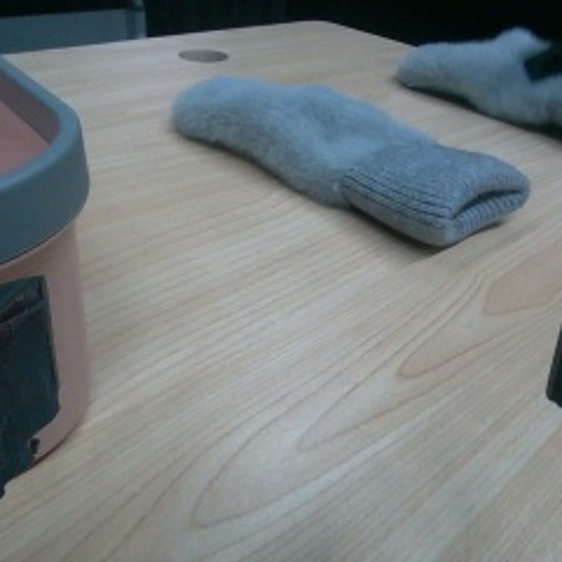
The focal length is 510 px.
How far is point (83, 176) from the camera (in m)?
0.115
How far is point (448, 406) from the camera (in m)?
0.174
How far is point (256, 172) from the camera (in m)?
0.309
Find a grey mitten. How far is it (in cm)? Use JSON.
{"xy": [352, 158], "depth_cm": 27.1}
